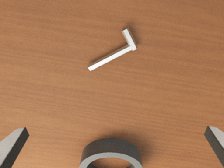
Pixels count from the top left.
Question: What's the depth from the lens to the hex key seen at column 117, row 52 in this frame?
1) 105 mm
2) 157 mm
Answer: 2

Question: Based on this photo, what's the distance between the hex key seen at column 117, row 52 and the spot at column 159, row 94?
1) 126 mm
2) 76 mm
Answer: 2

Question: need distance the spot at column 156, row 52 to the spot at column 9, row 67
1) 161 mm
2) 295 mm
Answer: 1

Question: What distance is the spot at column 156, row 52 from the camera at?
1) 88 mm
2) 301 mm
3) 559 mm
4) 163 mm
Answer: 4

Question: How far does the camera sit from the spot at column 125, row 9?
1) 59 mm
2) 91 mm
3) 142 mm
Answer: 3

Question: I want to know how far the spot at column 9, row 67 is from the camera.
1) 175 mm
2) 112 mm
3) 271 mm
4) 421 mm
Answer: 1

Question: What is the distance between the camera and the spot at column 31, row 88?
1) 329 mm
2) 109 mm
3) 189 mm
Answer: 3

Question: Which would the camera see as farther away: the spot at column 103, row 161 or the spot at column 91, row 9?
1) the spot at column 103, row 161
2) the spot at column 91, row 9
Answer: 1

